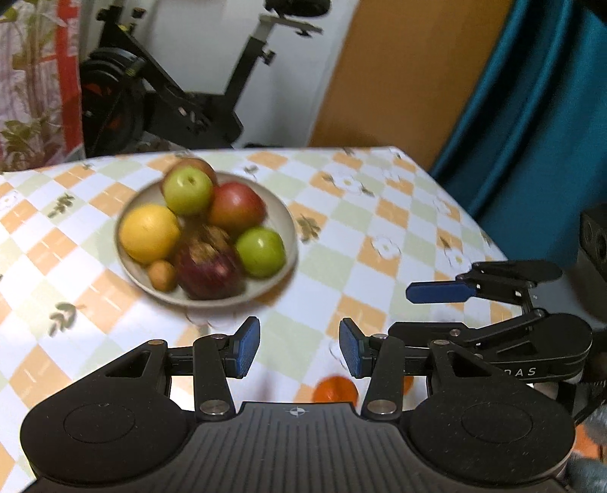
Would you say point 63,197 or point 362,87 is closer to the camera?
point 63,197

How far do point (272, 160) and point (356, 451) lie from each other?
443mm

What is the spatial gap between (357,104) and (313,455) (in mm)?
642

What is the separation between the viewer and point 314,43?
89.3 cm

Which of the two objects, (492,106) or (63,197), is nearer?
(63,197)

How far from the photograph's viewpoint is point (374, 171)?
0.501 meters

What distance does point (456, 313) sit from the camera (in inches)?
12.47

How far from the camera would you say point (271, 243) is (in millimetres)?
258

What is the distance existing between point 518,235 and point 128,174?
2.348ft

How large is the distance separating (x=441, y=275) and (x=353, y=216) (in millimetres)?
150

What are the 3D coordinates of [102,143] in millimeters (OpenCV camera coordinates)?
(-817, -475, 912)

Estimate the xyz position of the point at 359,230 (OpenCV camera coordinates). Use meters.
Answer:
(0.082, -0.035, 0.372)

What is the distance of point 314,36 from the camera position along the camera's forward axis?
34.32 inches

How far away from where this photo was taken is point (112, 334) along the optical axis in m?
0.200

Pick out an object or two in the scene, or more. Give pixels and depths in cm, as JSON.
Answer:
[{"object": "worktop", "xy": [379, 211], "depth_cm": 41.4}]

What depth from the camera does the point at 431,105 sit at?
52.5cm

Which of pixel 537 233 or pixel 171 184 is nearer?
pixel 171 184

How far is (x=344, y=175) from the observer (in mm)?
462
